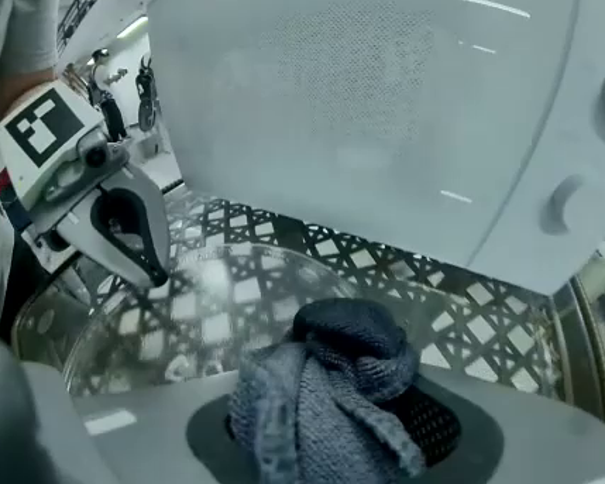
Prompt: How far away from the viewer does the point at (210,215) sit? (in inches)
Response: 11.9 in

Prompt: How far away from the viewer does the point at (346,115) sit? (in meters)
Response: 0.127 m

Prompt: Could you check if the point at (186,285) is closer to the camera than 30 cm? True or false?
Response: true

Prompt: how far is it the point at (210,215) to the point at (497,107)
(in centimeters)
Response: 32.7 cm

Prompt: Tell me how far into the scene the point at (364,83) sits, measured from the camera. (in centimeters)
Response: 10.9 cm

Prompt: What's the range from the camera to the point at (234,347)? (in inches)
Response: 5.9 in

